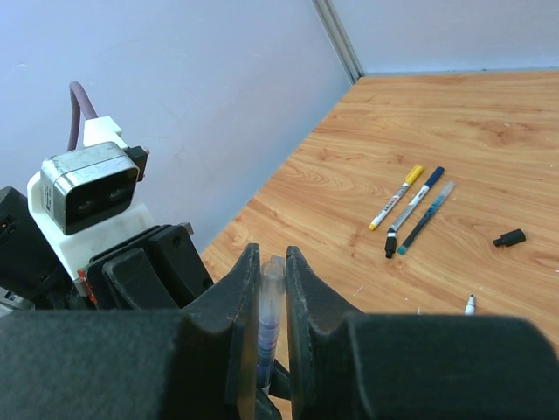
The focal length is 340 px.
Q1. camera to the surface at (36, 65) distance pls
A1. The depth is 0.573 metres.

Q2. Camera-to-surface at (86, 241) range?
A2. 0.191 metres, roughly.

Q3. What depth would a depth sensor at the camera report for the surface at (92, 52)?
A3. It's 0.612 metres away.

